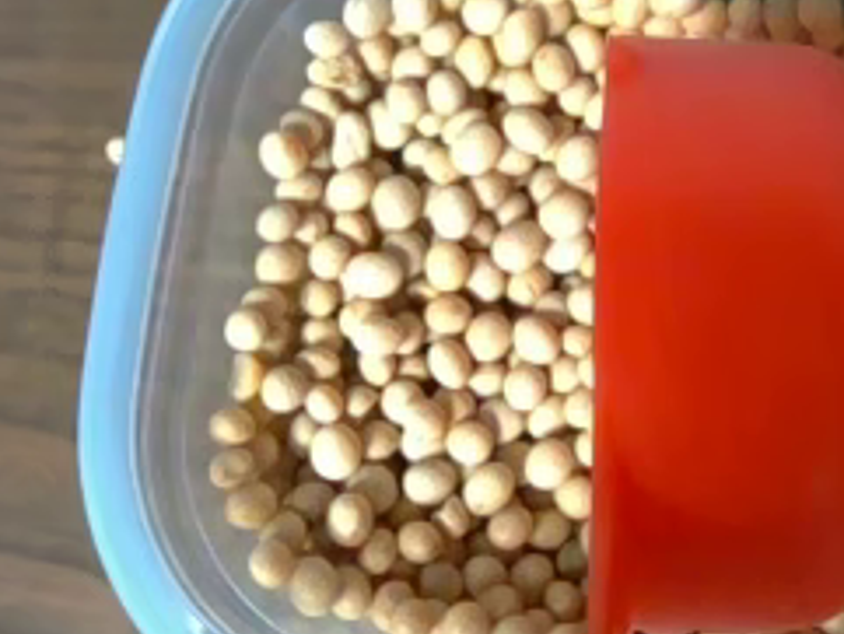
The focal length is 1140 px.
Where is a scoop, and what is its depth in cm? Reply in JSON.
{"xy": [754, 190], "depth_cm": 9.5}
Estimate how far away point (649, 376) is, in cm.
9.1
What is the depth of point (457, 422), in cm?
15.8
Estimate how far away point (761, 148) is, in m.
0.098
